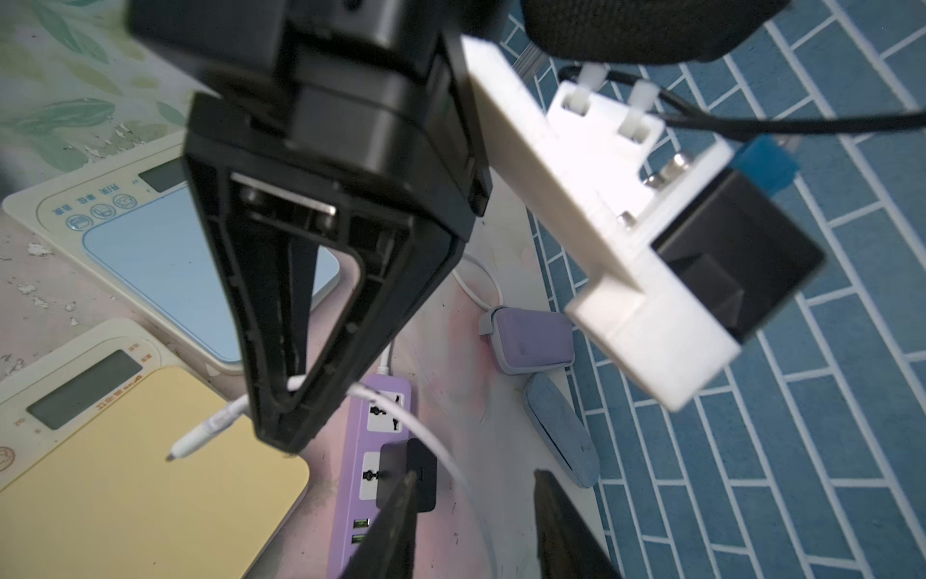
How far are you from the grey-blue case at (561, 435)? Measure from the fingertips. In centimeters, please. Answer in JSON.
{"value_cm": 38.4}
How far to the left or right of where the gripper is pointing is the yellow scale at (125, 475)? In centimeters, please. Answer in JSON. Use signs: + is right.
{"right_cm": -20.5}
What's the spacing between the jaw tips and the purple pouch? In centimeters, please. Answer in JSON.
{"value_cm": 37.1}
